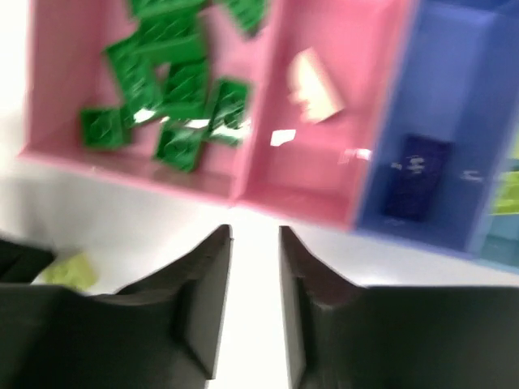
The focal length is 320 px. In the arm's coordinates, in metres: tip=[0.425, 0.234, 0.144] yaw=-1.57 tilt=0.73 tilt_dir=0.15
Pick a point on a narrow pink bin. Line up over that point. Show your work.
Narrow pink bin: at (300, 170)
Where the gripper would land: (268, 211)
Gap right in the picture ~ 0.017 m
Gap up in the picture ~ 0.020 m
Picture right, in the arm's axes = (cos(yaw), sin(yaw)) = (cos(-1.57), sin(-1.57)) = (0.001, -1.000)
Picture up, in the arm's axes = (-sin(yaw), cos(yaw)) = (1.000, 0.001)
Move = gap right * picture right + gap up * picture up = 0.017 * (0.001, -1.000) + 0.020 * (1.000, 0.001) = (0.020, -0.017) m
New position = tip + move = (0.425, 0.234) + (0.020, -0.017) = (0.445, 0.217) m
Distance to move = sqrt(0.020**2 + (-0.017)**2) = 0.026 m
Lined up already (within 0.02 m)? 0.026 >= 0.02, so no
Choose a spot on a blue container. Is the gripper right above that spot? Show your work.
Blue container: at (456, 89)
Where the gripper would land: (268, 211)
Gap right in the picture ~ 0.133 m
Gap up in the picture ~ 0.083 m
Picture right, in the arm's axes = (cos(yaw), sin(yaw)) = (cos(-1.57), sin(-1.57)) = (0.001, -1.000)
Picture up, in the arm's axes = (-sin(yaw), cos(yaw)) = (1.000, 0.001)
Move = gap right * picture right + gap up * picture up = 0.133 * (0.001, -1.000) + 0.083 * (1.000, 0.001) = (0.083, -0.133) m
New position = tip + move = (0.425, 0.234) + (0.083, -0.133) = (0.508, 0.101) m
Distance to move = sqrt(0.083**2 + (-0.133)**2) = 0.157 m
Lined up (within 0.02 m)? 0.157 >= 0.02, so no
